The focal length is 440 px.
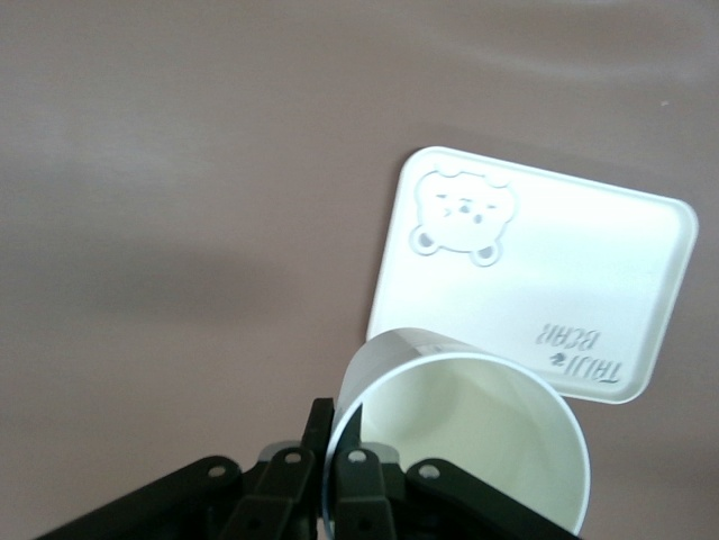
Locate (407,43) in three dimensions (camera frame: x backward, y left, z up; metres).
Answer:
(-0.399, -0.041, 0.213)

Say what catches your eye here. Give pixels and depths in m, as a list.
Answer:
- cream bear tray [540, 282]: 0.445 m
- cup wall [462, 428]: 0.196 m

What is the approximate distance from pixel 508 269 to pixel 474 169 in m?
0.106

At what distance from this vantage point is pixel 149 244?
0.415 meters

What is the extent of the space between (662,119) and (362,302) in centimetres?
34.7

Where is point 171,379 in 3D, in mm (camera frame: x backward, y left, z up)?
(-438, 194, -106)

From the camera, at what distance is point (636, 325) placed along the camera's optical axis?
1.514ft

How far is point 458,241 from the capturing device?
43.1 centimetres

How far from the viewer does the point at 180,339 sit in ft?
1.418

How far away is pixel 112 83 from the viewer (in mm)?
388

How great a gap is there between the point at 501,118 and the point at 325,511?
391 millimetres

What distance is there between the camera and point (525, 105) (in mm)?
415

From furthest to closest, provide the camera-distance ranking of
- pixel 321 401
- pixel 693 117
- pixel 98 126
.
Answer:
pixel 693 117 > pixel 98 126 > pixel 321 401

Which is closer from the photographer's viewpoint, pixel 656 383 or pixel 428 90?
pixel 428 90

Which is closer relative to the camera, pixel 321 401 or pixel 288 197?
pixel 321 401

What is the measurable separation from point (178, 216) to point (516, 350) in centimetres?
36.4

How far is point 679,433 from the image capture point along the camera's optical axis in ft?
1.605

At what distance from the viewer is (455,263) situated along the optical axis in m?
0.434
